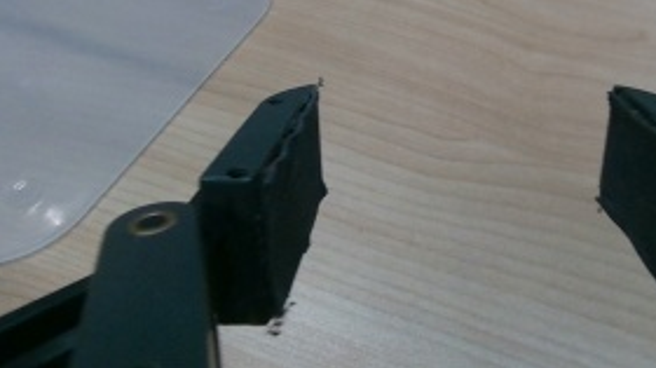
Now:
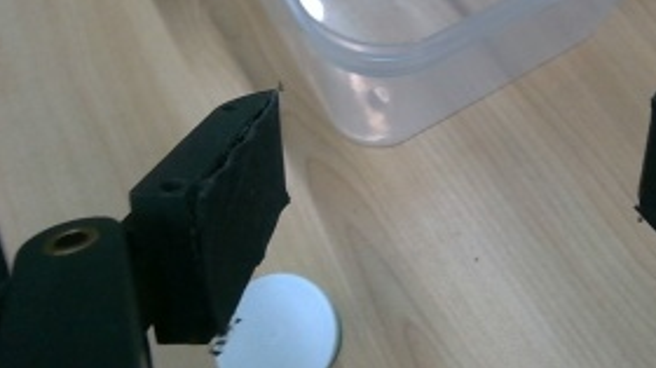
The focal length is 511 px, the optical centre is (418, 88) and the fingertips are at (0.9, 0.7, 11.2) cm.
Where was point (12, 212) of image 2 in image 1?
out of view
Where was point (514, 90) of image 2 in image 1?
[206, 94]
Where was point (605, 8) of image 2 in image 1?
out of view
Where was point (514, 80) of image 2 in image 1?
[202, 86]
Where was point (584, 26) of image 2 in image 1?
[256, 3]
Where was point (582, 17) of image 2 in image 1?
out of view
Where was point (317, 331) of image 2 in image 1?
out of view
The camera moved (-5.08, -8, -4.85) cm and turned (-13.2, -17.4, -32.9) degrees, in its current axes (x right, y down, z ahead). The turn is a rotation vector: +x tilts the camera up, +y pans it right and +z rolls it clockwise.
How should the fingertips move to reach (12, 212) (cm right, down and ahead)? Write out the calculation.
Same point in image 1: out of view, so can't triangulate
Depth ≈ 22.8 cm
Right of the camera ≈ -18.3 cm
Down from the camera ≈ 5.6 cm
Offset = (right, down, depth) - fingertips = (-18.3, 5.6, 22.8) - (0.9, 0.7, 11.2) = (-19.2, 4.9, 11.6) cm
Between the fingers? no
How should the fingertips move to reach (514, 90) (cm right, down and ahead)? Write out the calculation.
Same point in image 1: (206, 94)
Lens distortion: small
With the camera's turn undone = (206, 94) rotated by (13.2, 17.4, 32.9) degrees = (422, -88)
Parallax in y = -88 - 90 = -178 px
Pixels from centre = -88 - 88 = -176 px
Depth = (focal length · move down - pixels from centre · move ahead) / parallax = (511 · (-8) - (-176) · (-4.85)) / (-178) = (-4088 - 853.6) / (-178) = -4941.6 / (-178) = 27.8 cm
Right of the camera = (x - centre x) · depth / focal length = (514 - 418) · 27.8 / 511 = 5.2 cm
Down from the camera = (y - centre y) · depth / focal length = (90 - 88) · 27.8 / 511 = 0.1 cm
Offset = (right, down, depth) - fingertips = (5.2, 0.1, 27.8) - (0.9, 0.7, 11.2) = (4.3, -0.6, 16.6) cm
Between the fingers? no
